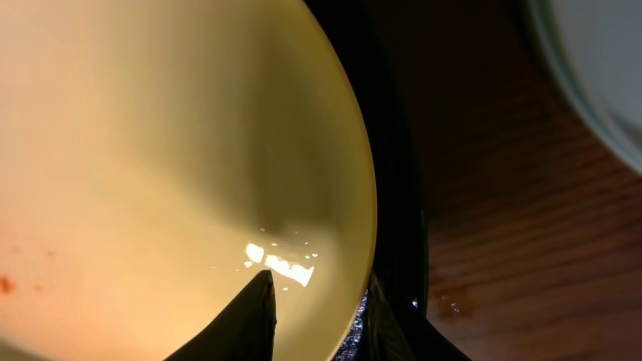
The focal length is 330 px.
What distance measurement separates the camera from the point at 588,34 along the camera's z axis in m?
0.10

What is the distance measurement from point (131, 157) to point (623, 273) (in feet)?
0.59

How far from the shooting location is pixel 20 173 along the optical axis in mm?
119

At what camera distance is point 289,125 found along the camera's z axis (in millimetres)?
106

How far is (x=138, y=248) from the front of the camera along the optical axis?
12.3 centimetres

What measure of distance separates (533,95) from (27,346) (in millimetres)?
217

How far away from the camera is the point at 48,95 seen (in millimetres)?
112

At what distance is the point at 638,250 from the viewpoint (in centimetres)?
11.4

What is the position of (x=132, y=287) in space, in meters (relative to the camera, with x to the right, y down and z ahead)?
(-0.073, 0.042, 0.127)

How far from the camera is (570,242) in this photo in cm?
11.5

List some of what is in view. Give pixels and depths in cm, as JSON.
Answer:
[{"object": "yellow plate", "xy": [150, 150], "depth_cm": 11.4}]

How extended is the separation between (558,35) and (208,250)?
5.28 inches

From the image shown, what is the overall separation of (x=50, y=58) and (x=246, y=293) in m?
0.10

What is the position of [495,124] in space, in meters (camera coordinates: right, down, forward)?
(0.059, -0.018, 0.107)

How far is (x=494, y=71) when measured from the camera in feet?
0.34

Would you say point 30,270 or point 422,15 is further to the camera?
point 30,270
